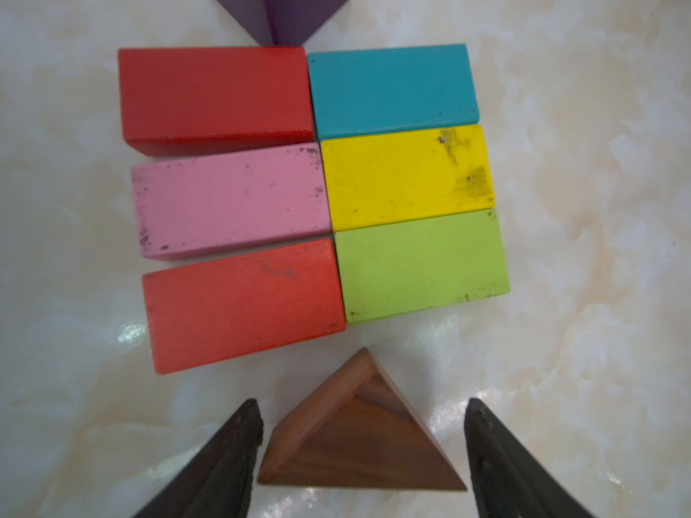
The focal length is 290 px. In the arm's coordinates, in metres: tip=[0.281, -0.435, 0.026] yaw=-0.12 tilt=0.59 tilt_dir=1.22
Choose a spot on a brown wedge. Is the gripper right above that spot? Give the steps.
Brown wedge: at (358, 443)
Going straight down, the gripper lands at: (364, 416)
Offset right in the picture ≈ -0.004 m
Offset up in the picture ≈ -0.001 m
Picture right, in the arm's axes = (cos(yaw), sin(yaw)) = (cos(-0.12), sin(-0.12)) = (0.993, -0.120)
Picture up, in the arm's axes = (-sin(yaw), cos(yaw)) = (0.120, 0.993)
Move = offset right × picture right + offset up × picture up = -0.004 × (0.993, -0.120) + (-0.001) × (0.120, 0.993) = (-0.004, -0.001) m
New position = tip + move = (0.281, -0.435) + (-0.004, -0.001) = (0.277, -0.436) m
Distance to move = √((-0.004)² + (-0.001)²) = 0.004 m
Lined up (within 0.02 m)? 0.004 < 0.02, so yes
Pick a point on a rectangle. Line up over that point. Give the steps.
Rectangle: at (313, 197)
Going straight down, the gripper lands at: (364, 416)
Offset right in the picture ≈ -0.017 m
Offset up in the picture ≈ 0.067 m
Picture right, in the arm's axes = (cos(yaw), sin(yaw)) = (cos(-0.12), sin(-0.12)) = (0.993, -0.120)
Picture up, in the arm's axes = (-sin(yaw), cos(yaw)) = (0.120, 0.993)
Move = offset right × picture right + offset up × picture up = -0.017 × (0.993, -0.120) + 0.067 × (0.120, 0.993) = (-0.009, 0.069) m
New position = tip + move = (0.281, -0.435) + (-0.009, 0.069) = (0.272, -0.366) m
Distance to move = √((-0.009)² + 0.069²) = 0.070 m
Lined up before the move (within 0.02 m)? 0.070 ≥ 0.02, so no
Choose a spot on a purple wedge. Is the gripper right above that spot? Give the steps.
Purple wedge: at (276, 17)
Going straight down, the gripper lands at: (364, 416)
Offset right in the picture ≈ -0.030 m
Offset up in the picture ≈ 0.121 m
Picture right, in the arm's axes = (cos(yaw), sin(yaw)) = (cos(-0.12), sin(-0.12)) = (0.993, -0.120)
Picture up, in the arm's axes = (-sin(yaw), cos(yaw)) = (0.120, 0.993)
Move = offset right × picture right + offset up × picture up = -0.030 × (0.993, -0.120) + 0.121 × (0.120, 0.993) = (-0.015, 0.124) m
New position = tip + move = (0.281, -0.435) + (-0.015, 0.124) = (0.266, -0.311) m
Distance to move = √((-0.015)² + 0.124²) = 0.125 m
Lined up (within 0.02 m)? 0.125 ≥ 0.02, so no
